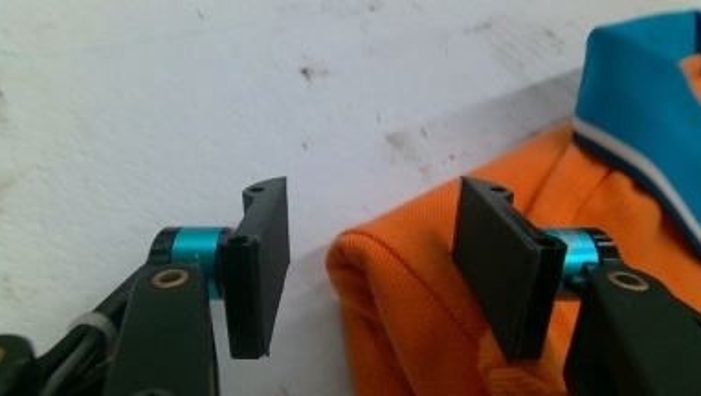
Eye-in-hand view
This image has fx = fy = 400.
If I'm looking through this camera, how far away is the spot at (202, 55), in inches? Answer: The spot at (202, 55) is at a depth of 6.6 inches.
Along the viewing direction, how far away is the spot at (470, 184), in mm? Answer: In camera coordinates, the spot at (470, 184) has a depth of 94 millimeters.
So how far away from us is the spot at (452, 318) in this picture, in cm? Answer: Along the camera's viewing axis, the spot at (452, 318) is 8.9 centimeters out.
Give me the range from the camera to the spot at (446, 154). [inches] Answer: From the lens, the spot at (446, 154) is about 6.8 inches away.
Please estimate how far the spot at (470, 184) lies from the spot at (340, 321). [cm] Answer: The direct distance between the spot at (470, 184) and the spot at (340, 321) works out to 5.2 centimeters.
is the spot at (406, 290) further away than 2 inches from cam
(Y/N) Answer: Y
